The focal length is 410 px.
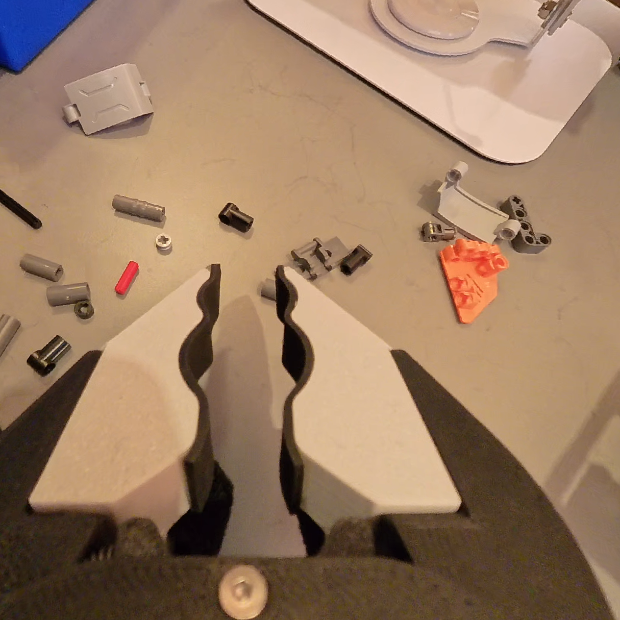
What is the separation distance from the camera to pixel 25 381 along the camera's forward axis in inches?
5.81

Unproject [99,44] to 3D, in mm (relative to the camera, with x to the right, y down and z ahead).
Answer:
(-127, -159, 229)

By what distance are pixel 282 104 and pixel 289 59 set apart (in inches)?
1.60

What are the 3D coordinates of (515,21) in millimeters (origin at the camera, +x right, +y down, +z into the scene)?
(137, -199, 310)

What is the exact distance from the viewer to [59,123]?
200mm

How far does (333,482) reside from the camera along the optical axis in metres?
0.068

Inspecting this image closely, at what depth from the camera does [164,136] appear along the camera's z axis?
21.3 centimetres

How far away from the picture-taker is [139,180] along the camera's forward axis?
0.198 meters

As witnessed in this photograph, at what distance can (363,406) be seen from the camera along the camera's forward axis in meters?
0.082

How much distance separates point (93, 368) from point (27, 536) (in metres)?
0.035

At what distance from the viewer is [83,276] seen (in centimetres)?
17.0

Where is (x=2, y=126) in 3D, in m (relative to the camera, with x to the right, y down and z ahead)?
(-0.161, -0.096, 0.191)

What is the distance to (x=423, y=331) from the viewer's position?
200 mm

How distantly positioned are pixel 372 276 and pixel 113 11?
0.767ft

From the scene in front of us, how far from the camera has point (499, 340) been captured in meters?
0.208
